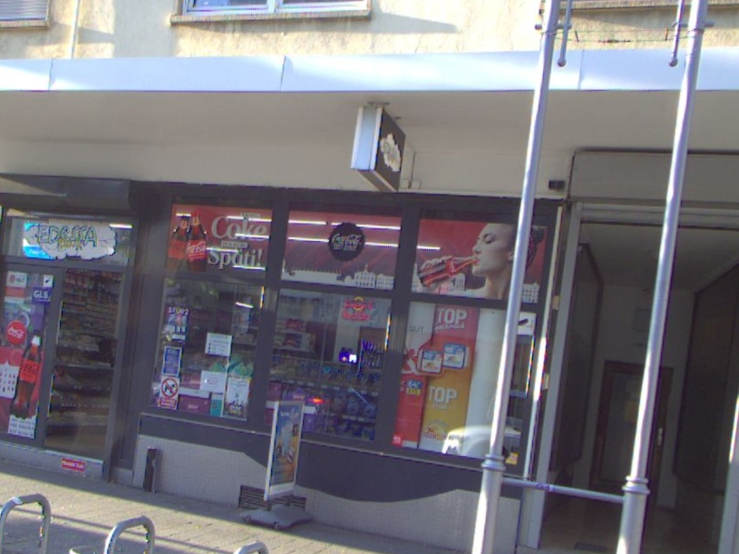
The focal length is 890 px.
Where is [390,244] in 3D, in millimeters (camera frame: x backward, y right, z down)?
(-9002, 184, -297)

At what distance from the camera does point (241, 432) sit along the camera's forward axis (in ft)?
30.1

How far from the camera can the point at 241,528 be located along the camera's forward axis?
26.5 feet

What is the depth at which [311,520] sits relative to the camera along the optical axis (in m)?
8.67

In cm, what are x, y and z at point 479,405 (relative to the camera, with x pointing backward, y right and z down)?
(-859, 102, 119)

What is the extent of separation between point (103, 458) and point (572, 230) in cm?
579

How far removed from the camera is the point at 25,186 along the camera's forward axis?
9.93m

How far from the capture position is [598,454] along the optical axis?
1381cm

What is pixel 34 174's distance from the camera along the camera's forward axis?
34.1 ft

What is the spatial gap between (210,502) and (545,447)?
3.46 meters

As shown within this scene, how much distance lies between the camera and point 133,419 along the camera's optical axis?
957 cm

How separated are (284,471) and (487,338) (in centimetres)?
231

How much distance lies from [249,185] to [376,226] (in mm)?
1472

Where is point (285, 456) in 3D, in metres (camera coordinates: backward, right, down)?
(-8.60, -0.83, 1.69)

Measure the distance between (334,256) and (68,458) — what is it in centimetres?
381

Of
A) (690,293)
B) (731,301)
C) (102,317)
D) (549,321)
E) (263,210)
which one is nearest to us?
(549,321)

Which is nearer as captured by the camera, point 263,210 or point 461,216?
point 461,216

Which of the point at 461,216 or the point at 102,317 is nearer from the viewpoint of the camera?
the point at 461,216

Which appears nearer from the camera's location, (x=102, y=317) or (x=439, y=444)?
(x=439, y=444)

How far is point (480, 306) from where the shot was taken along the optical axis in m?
8.64

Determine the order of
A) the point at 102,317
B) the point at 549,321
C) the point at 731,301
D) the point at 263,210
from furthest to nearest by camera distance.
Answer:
the point at 102,317 > the point at 731,301 > the point at 263,210 > the point at 549,321

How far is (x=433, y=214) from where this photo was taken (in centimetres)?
887

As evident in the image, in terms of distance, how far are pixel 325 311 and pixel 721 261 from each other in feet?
22.2
